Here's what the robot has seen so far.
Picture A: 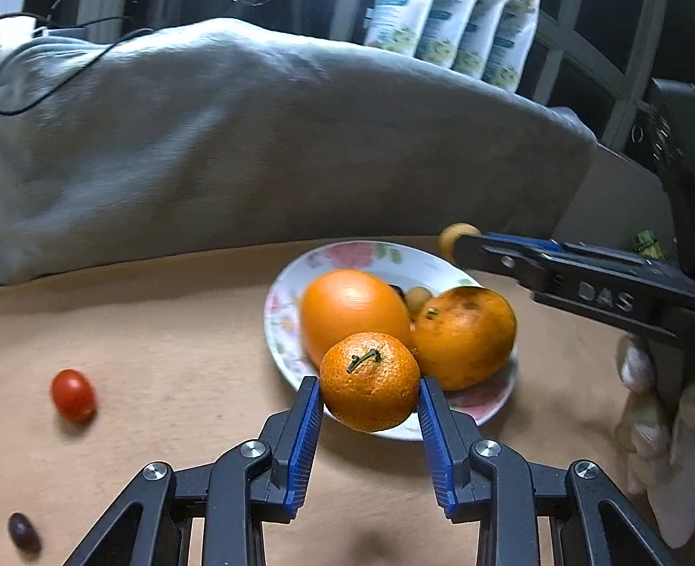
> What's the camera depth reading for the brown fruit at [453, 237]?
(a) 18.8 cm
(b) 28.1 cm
a
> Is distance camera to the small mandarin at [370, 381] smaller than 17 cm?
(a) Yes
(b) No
a
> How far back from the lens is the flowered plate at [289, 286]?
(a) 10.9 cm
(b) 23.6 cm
b
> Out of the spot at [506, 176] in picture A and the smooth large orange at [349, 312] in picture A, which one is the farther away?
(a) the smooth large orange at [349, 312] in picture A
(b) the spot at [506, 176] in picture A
b
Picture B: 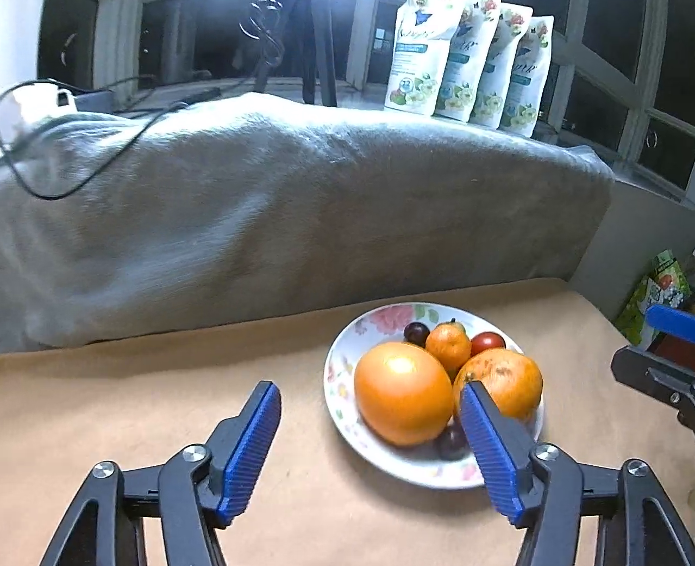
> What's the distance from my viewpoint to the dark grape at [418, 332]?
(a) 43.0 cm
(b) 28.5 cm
b
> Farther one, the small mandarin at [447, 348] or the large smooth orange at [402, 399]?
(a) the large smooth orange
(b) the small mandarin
b
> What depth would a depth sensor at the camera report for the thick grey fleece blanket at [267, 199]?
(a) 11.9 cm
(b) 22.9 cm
b
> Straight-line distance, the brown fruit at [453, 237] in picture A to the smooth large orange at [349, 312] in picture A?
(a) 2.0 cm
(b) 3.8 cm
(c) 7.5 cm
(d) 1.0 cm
c
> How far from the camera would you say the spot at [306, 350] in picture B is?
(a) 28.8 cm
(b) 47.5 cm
a
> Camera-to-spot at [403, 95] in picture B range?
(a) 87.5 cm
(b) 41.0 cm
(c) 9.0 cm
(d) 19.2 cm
b
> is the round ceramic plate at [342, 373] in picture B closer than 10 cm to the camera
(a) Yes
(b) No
b
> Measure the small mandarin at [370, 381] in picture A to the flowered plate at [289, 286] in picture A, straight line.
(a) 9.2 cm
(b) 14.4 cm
b
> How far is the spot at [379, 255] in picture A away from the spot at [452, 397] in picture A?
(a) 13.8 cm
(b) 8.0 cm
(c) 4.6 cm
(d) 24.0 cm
a
